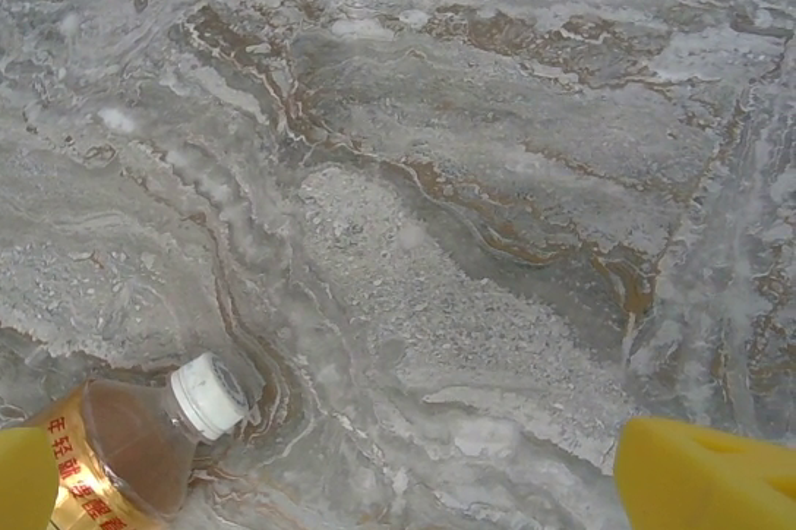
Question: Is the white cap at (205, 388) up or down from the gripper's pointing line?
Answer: Down

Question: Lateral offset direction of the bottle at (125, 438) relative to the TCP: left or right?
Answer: Left

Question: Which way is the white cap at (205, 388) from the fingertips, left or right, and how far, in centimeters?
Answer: Left by 4.7 cm

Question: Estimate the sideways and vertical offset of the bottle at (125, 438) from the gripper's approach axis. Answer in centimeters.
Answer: Left by 7.4 cm, down by 8.1 cm

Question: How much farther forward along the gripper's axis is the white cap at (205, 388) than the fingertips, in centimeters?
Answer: Approx. 9.8 cm

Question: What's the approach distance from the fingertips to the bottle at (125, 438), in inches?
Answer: Approx. 3.3 in

